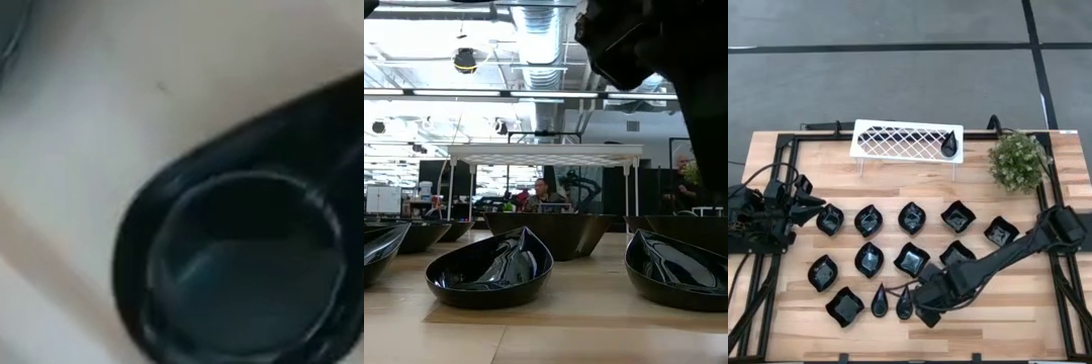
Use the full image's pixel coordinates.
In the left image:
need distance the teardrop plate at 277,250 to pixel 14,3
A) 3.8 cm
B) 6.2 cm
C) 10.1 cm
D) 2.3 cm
B) 6.2 cm
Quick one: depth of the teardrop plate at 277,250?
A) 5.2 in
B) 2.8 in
A) 5.2 in
